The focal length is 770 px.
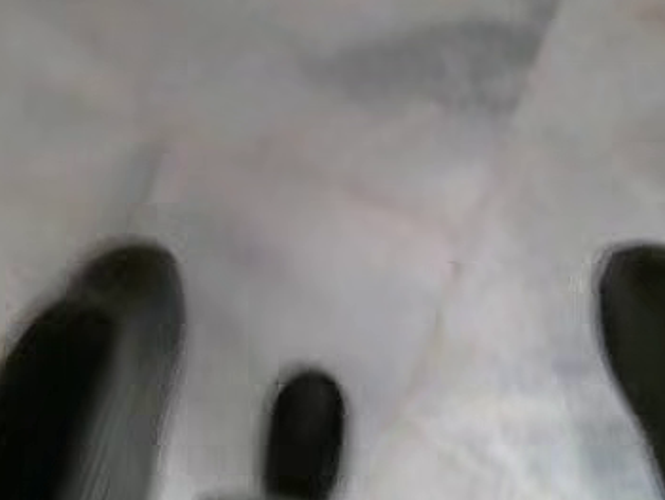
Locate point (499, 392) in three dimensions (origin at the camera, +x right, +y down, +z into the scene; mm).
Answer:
(138, 118, 640)

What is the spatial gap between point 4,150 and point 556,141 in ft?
1.609

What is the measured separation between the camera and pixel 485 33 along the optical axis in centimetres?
65.6

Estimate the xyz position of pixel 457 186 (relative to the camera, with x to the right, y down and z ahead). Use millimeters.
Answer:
(106, -54, 651)

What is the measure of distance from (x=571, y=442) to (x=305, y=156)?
32.4 cm

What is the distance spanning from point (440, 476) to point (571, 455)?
0.108m

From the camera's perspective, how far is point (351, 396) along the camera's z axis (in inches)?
25.47

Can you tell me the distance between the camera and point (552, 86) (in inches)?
25.59

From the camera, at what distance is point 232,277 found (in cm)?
65.9

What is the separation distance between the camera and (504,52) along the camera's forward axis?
2.145ft

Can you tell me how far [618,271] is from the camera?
0.102 metres

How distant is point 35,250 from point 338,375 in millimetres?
292

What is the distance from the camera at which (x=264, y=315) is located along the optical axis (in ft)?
2.149

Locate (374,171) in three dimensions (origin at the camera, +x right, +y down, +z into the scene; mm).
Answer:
(36, -68, 655)

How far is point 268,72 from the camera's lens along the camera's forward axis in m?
0.665

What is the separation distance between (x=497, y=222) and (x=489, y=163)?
0.050m

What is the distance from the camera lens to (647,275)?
0.306 feet

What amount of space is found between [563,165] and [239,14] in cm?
31.1
